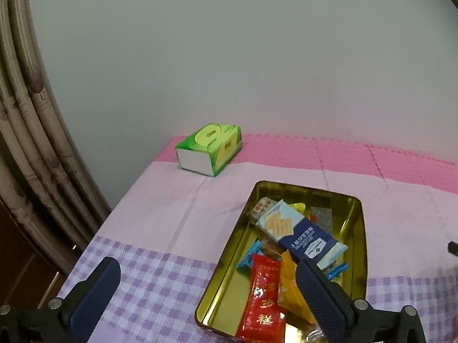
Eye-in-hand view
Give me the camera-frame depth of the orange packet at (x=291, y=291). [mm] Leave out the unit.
182
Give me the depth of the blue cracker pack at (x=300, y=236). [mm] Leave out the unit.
244
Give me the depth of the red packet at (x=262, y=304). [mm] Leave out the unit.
205
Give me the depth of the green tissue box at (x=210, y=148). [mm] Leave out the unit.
407
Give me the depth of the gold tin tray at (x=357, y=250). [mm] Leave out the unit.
226
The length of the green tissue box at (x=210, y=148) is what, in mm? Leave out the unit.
163
